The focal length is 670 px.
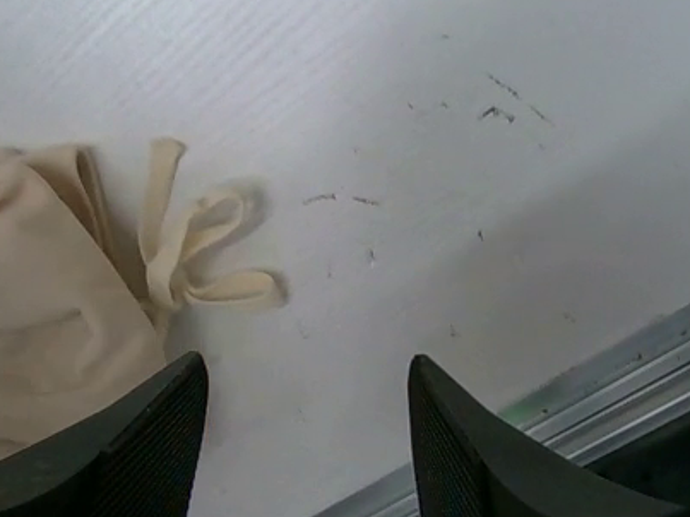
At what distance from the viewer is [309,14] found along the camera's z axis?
29.0 cm

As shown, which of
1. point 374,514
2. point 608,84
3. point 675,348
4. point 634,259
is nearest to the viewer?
point 608,84

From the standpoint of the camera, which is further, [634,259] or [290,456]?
[290,456]

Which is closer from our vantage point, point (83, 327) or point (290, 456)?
point (83, 327)

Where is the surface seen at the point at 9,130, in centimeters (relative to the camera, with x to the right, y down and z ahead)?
(-15.7, -6.0, 31.3)

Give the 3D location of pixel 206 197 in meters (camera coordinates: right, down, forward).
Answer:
(-0.064, -0.028, 0.311)

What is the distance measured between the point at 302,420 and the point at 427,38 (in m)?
0.20

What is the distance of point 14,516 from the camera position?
0.06 meters

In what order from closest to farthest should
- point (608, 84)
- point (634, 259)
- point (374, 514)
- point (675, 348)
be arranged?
point (608, 84)
point (634, 259)
point (675, 348)
point (374, 514)

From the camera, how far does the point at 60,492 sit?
0.07 m

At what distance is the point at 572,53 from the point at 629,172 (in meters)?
0.06

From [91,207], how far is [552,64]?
215mm

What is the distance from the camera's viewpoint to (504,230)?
0.31m

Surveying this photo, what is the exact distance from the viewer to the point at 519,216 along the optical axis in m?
0.31

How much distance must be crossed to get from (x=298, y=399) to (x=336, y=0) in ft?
0.63

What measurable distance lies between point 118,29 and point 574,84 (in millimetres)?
199

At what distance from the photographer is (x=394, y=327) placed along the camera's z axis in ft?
1.09

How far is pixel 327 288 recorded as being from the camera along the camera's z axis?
0.33 metres

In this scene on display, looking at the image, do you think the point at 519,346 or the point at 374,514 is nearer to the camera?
the point at 519,346

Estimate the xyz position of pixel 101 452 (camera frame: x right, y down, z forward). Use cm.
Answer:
(-3.2, 2.6, 8.7)

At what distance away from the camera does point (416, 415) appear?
0.435 ft

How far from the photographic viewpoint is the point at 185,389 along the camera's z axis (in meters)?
0.12

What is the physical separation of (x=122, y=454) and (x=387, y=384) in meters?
0.26
